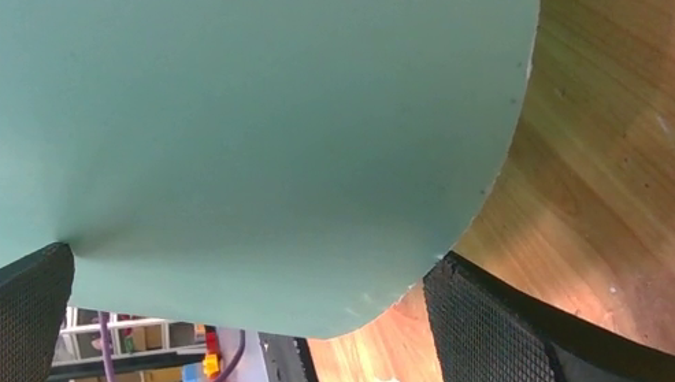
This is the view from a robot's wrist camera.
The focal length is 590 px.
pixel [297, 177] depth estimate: 11.8 cm
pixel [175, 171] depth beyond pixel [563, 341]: 2.7 cm
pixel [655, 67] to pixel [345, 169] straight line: 6.8 cm
